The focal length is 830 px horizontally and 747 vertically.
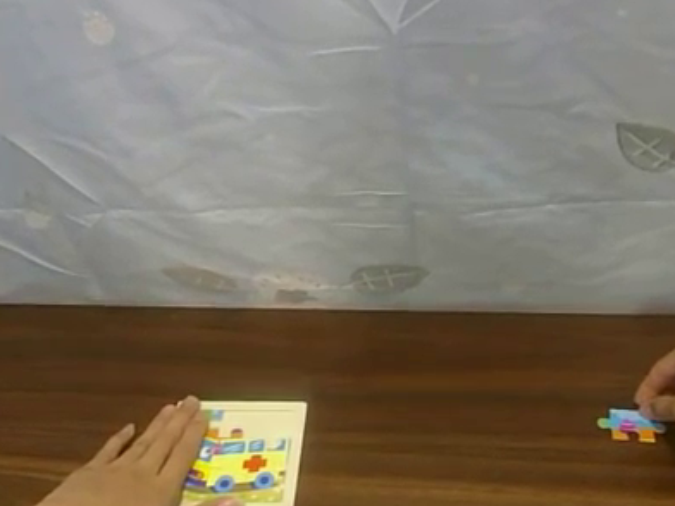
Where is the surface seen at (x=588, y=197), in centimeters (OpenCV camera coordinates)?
(19.2, -4.8, 63.5)

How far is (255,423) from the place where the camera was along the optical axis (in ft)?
2.244

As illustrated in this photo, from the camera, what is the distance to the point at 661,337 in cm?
73.7

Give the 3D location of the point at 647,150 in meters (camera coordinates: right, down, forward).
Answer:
(0.221, -0.082, 0.594)

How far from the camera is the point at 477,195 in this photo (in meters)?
0.636

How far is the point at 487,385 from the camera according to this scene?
2.319ft

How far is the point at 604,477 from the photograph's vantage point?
624 mm

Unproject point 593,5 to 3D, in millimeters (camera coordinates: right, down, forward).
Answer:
(156, -168, 502)

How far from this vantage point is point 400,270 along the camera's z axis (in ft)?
2.374

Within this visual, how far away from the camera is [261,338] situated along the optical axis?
30.64 inches

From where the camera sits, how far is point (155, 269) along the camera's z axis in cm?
74.5

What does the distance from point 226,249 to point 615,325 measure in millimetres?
354

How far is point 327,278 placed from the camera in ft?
2.419
